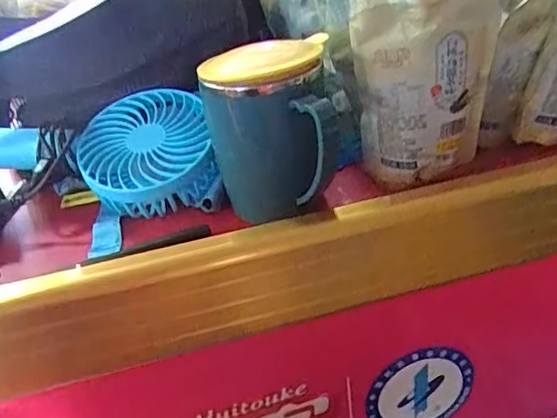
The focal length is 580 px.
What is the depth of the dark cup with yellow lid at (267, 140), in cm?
37.3
